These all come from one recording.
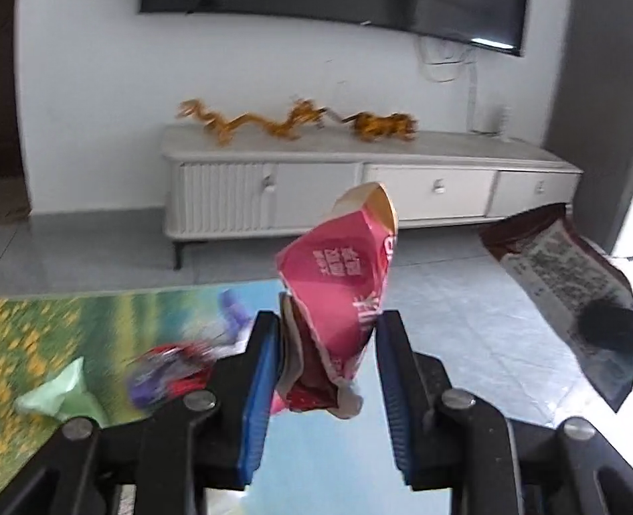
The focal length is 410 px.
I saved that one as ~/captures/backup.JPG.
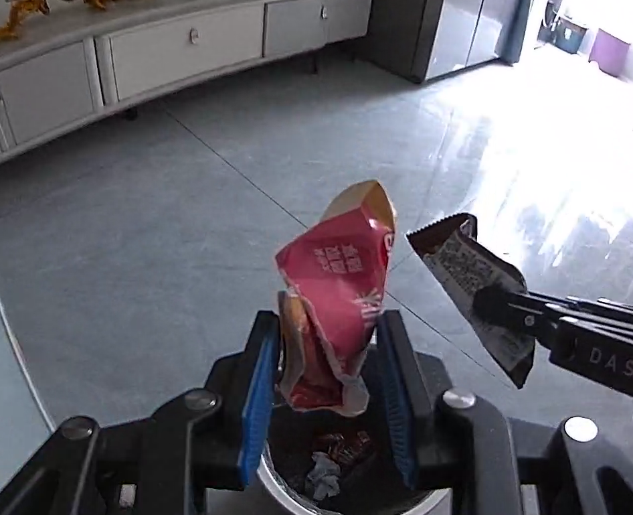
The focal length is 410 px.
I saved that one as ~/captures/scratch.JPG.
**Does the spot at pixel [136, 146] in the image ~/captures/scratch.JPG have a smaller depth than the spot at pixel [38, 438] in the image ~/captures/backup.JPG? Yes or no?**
no

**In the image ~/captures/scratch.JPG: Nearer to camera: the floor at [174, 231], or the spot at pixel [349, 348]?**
spot at pixel [349, 348]

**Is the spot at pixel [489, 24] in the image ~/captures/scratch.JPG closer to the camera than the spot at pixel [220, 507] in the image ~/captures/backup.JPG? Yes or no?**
no

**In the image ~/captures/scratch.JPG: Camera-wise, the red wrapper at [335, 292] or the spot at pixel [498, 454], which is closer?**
spot at pixel [498, 454]

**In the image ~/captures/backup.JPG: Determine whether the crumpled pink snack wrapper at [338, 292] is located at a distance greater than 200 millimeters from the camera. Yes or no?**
no

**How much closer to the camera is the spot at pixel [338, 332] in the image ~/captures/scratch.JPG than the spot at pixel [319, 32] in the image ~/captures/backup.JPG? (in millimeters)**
1175

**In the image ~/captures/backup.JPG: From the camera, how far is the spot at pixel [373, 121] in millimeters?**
1398

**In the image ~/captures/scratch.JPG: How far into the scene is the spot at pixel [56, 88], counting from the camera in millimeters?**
884

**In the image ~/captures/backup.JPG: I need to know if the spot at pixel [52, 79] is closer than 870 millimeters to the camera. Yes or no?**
no

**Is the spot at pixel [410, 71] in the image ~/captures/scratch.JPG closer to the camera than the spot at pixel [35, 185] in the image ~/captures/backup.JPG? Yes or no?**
no

